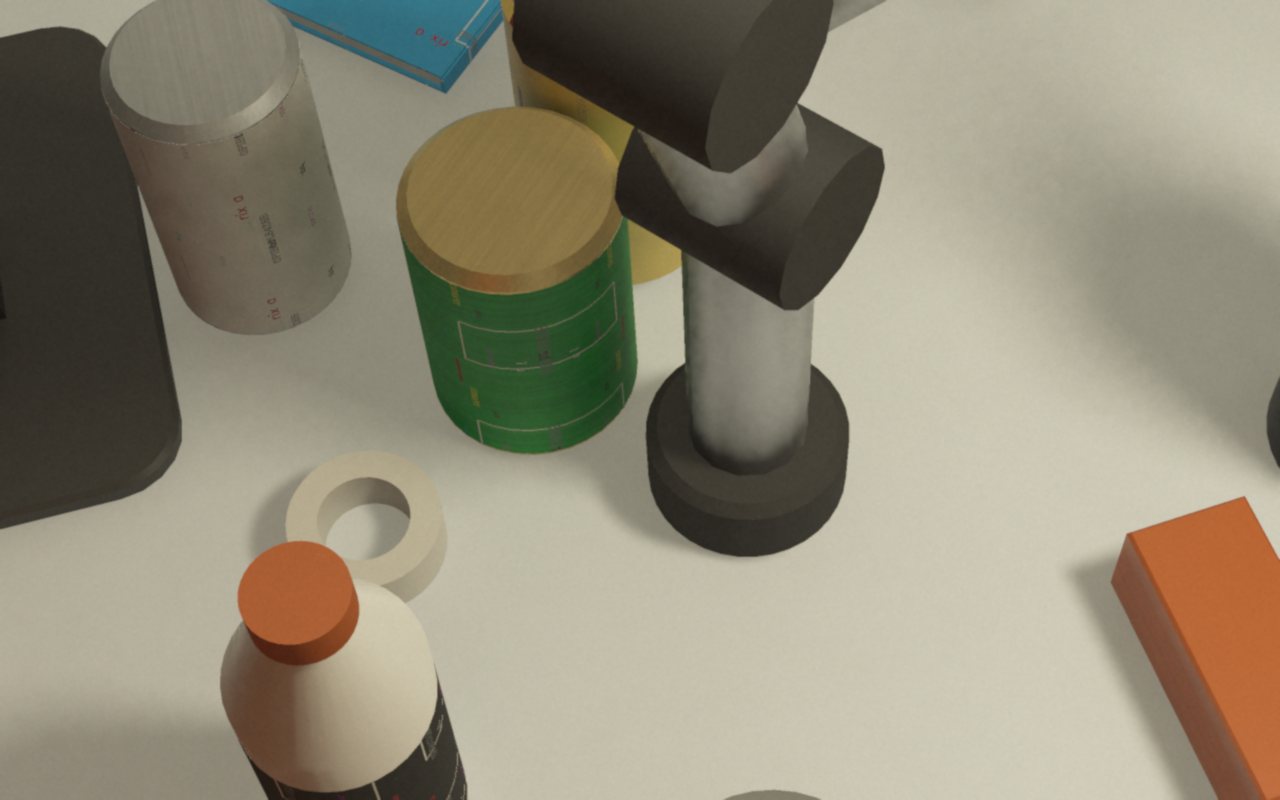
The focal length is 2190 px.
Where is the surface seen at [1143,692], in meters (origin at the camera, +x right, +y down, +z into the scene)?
(0.166, 0.096, 0.722)

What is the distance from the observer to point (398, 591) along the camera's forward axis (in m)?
0.739

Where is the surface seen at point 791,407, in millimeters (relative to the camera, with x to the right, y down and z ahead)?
(48, 2, 701)

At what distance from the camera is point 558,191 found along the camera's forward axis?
700 millimetres

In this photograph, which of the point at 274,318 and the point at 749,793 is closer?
the point at 749,793

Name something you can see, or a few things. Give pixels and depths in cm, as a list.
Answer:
- can (230,160): 71.6 cm

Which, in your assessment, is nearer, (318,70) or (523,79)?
(523,79)

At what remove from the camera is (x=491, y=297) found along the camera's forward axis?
0.688m

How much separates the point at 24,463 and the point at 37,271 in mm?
82

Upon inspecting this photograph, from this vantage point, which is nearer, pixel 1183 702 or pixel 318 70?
pixel 1183 702

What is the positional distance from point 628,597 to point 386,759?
159mm

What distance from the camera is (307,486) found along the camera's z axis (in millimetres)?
752

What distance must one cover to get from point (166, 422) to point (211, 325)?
4.6 centimetres

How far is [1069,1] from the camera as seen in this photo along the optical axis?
876 millimetres

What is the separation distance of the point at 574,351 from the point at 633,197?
11.4cm

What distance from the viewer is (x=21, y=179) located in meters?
0.836

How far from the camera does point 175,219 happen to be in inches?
29.42

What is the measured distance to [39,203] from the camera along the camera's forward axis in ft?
2.724
